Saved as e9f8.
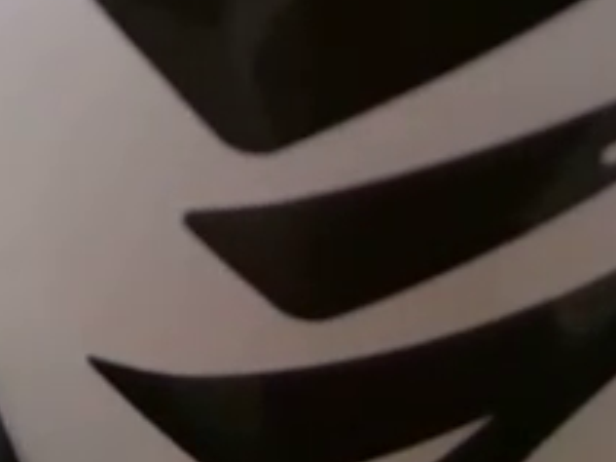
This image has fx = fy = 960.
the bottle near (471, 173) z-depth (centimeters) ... 5.5
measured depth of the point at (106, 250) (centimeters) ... 6.0
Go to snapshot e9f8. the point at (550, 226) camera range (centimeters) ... 5.7
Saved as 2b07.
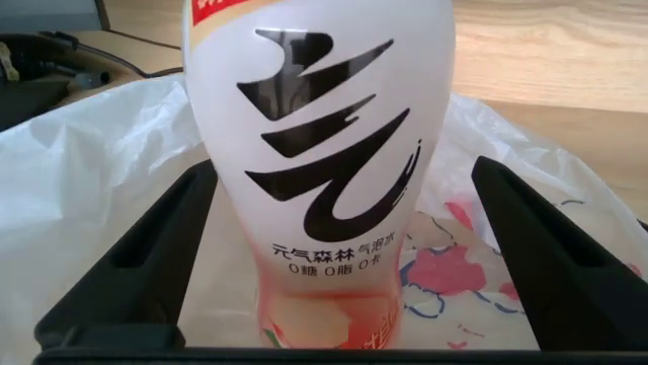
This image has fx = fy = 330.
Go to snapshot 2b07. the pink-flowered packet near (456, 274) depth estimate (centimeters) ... 20.7
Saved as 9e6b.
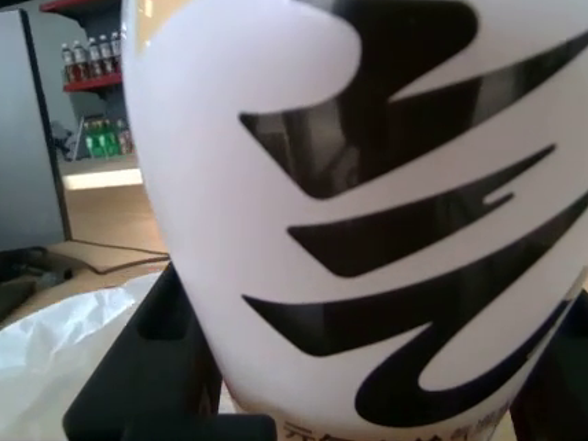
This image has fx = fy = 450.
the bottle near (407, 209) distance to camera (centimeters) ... 5.2
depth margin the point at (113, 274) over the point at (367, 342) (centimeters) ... 63.1
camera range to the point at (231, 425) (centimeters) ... 6.6
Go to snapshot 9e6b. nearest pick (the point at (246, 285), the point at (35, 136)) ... point at (246, 285)
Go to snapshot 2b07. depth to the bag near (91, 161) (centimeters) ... 12.0
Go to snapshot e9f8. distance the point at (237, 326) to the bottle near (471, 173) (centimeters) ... 1.7
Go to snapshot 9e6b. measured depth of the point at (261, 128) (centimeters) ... 5.1
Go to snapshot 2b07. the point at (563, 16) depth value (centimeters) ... 33.2
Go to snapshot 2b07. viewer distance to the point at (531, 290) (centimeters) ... 8.8
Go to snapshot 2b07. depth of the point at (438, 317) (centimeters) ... 19.4
